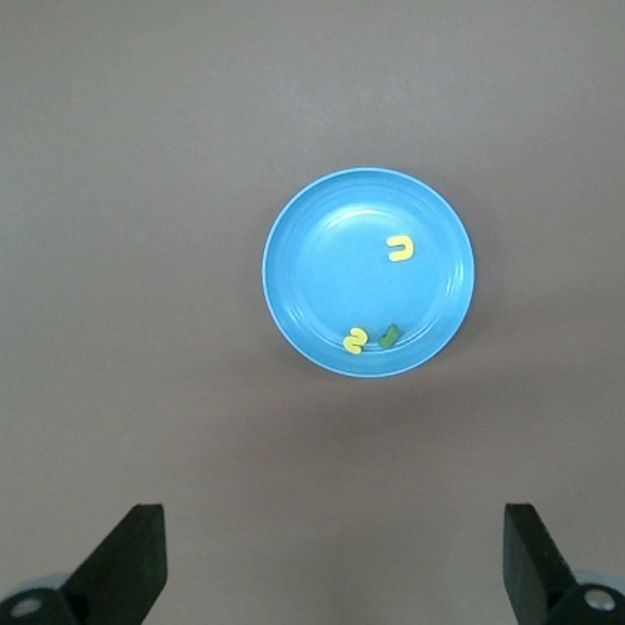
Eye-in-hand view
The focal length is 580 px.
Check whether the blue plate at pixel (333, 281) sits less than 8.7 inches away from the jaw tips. No
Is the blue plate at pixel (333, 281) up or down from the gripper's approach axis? Up
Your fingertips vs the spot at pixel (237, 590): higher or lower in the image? Higher
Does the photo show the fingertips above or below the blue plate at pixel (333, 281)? Below
